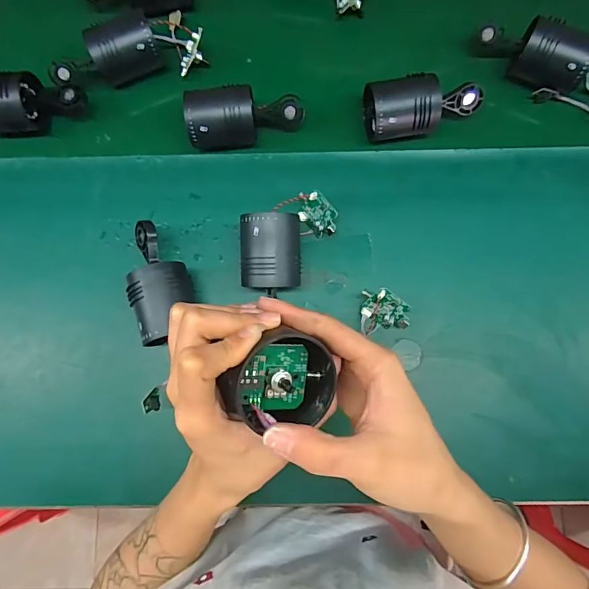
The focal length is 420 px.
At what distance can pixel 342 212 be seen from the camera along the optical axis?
1.411 feet

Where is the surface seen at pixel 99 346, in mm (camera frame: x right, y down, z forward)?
(-192, 51, 411)

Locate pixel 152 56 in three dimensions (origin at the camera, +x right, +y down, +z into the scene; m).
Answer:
(-0.150, -0.252, 0.443)

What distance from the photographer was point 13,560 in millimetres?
1121

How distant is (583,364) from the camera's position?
15.80 inches

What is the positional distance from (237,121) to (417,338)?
274 millimetres

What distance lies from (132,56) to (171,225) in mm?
181

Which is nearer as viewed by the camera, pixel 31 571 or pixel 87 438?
pixel 87 438

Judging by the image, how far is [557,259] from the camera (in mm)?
432

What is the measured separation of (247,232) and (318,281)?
3.55 inches

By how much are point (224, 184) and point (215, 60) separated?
0.15 m

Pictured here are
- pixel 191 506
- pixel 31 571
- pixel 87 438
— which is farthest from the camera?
pixel 31 571

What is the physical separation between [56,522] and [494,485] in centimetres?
125.9

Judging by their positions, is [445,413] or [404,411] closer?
[404,411]

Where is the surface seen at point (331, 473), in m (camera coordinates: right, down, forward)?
(0.017, 0.082, 0.191)

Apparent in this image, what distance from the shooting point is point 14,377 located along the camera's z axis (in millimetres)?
406

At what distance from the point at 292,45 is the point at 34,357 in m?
0.44

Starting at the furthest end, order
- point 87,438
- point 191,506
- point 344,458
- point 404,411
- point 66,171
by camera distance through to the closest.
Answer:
point 66,171, point 87,438, point 191,506, point 404,411, point 344,458

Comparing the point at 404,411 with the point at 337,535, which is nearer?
the point at 404,411

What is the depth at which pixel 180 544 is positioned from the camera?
284 millimetres

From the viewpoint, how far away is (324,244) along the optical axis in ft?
1.40

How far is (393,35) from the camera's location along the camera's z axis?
0.49m

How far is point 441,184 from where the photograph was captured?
0.43 m
